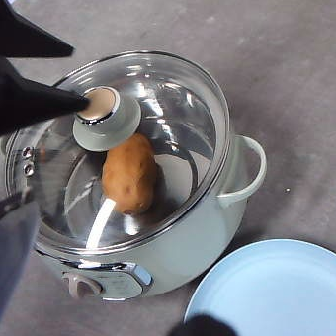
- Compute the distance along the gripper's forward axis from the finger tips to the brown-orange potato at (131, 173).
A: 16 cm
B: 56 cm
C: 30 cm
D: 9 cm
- C
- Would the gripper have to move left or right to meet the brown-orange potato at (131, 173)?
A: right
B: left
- B
